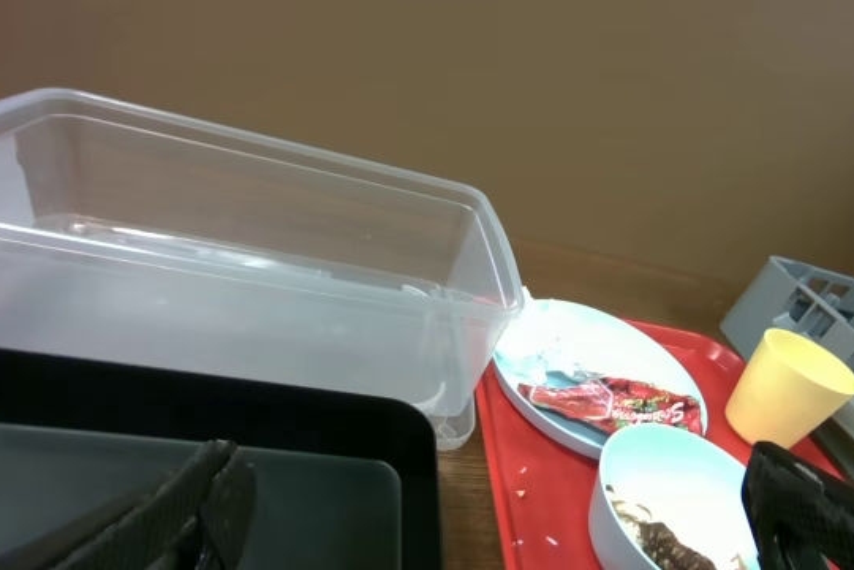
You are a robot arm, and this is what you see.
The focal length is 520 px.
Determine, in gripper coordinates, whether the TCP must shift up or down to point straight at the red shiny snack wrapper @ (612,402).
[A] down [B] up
A

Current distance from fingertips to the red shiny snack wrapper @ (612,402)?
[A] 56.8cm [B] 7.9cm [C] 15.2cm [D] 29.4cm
D

